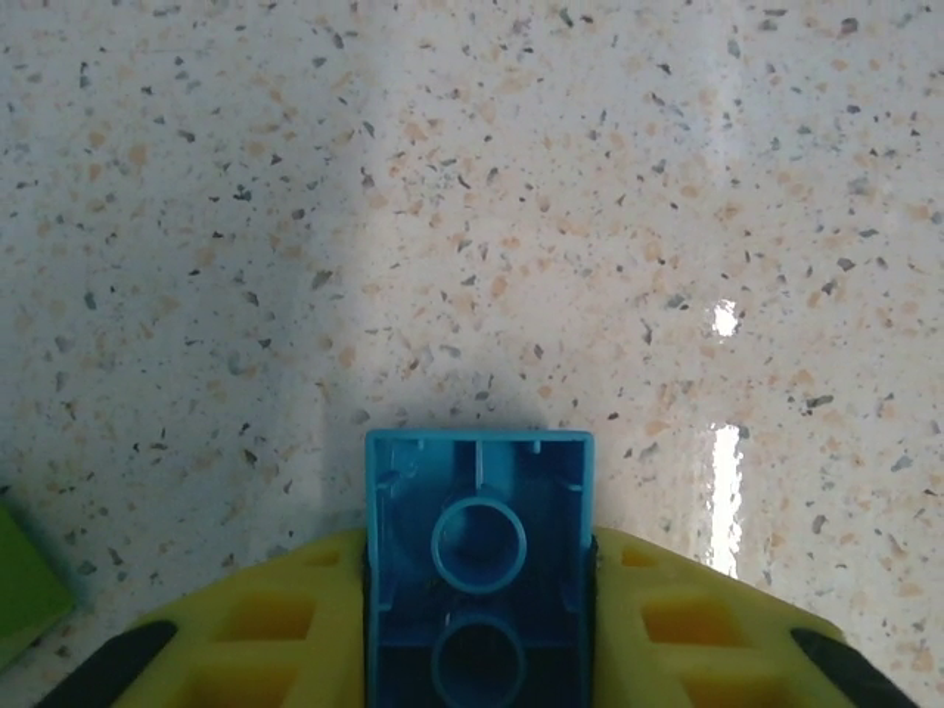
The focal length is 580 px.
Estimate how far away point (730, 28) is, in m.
0.113
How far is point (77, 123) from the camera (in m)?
0.111
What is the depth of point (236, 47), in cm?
11.3
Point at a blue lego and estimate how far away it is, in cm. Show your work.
Position in the image: (480, 531)
Edges: (369, 568), (593, 568)
Span in pixels = 593 − 369 = 224 px
Real span ≈ 3.0 cm
Distance from the camera = focal length × real span ÷ span in pixels = 580 × 3.0 ÷ 224 = 7.8 cm
